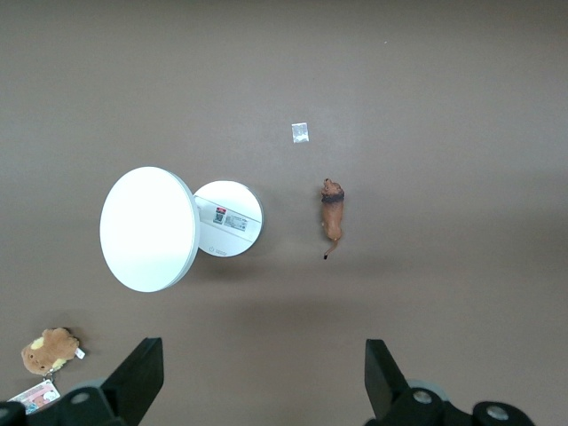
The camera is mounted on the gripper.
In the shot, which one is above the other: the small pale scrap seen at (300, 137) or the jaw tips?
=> The small pale scrap seen at (300, 137)
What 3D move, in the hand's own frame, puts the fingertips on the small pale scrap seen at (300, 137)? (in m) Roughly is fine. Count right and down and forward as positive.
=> [0.03, -0.15, 0.40]
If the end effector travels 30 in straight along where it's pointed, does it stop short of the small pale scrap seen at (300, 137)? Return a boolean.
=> False
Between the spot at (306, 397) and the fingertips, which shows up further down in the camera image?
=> The spot at (306, 397)
